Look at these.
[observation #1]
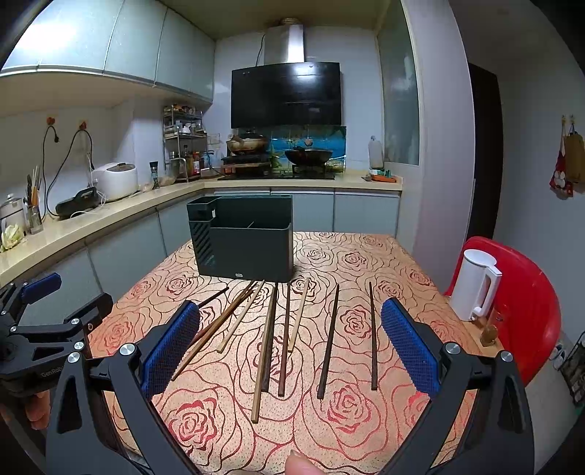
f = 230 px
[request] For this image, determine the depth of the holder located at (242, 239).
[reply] 0.43 meters.
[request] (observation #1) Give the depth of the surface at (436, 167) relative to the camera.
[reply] 0.82 meters.
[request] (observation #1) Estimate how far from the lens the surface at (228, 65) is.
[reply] 1.47 meters.
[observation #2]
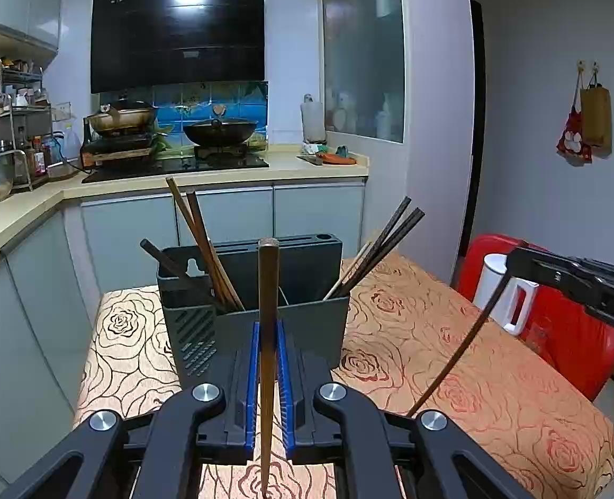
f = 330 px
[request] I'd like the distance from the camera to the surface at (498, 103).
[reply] 1.90 meters.
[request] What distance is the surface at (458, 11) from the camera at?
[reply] 0.86 meters.
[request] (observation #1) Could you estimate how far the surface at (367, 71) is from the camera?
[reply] 1.35 meters.
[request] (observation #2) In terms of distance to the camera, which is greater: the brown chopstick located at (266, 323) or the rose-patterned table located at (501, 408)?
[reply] The rose-patterned table.
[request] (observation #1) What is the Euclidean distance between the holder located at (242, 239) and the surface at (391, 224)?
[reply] 1.06 meters.
